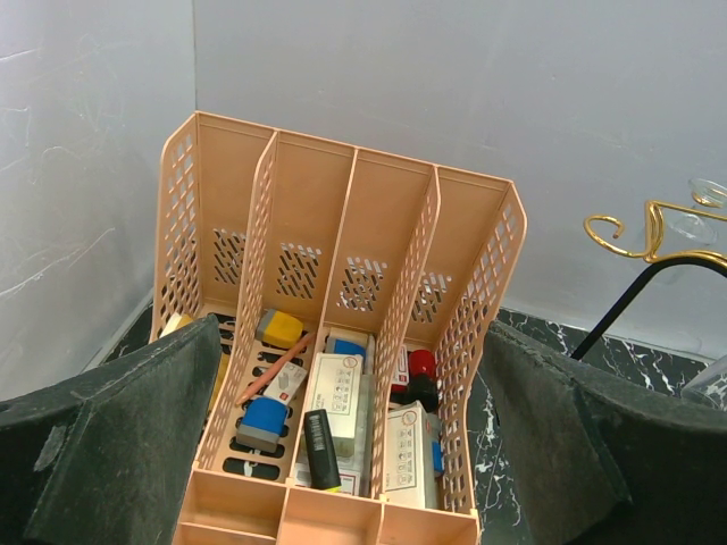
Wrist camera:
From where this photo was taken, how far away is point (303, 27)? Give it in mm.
556 mm

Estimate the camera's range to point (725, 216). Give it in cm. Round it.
45 cm

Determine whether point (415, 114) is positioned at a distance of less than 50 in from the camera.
Yes

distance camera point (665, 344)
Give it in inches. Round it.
29 in

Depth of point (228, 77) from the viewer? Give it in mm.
609 mm

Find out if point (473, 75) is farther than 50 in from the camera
No

